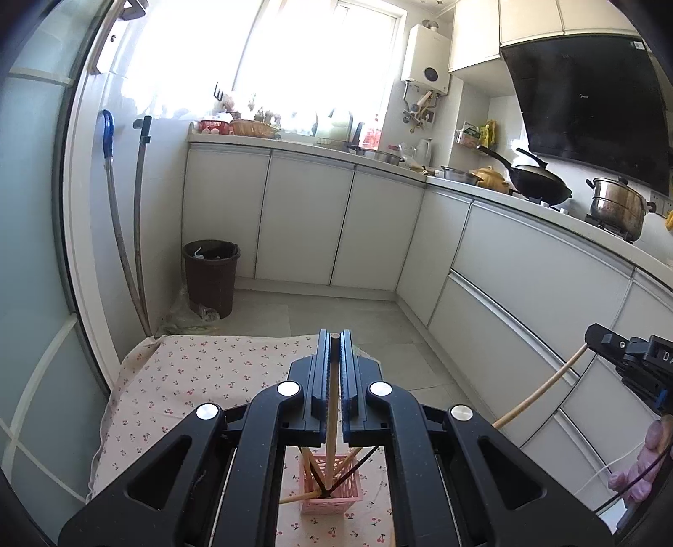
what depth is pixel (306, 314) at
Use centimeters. 125.7cm
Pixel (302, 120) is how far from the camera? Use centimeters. 151.5cm
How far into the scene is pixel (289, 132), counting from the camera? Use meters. 1.506m
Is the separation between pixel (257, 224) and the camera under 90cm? No
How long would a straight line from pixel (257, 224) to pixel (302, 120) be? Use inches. 34.6in
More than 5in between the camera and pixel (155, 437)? Yes
